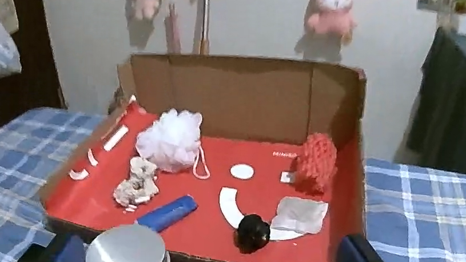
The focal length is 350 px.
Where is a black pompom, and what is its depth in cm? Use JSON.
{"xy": [252, 232], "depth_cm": 35.6}
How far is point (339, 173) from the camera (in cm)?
45.7
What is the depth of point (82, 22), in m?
1.633
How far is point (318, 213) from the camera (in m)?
0.397
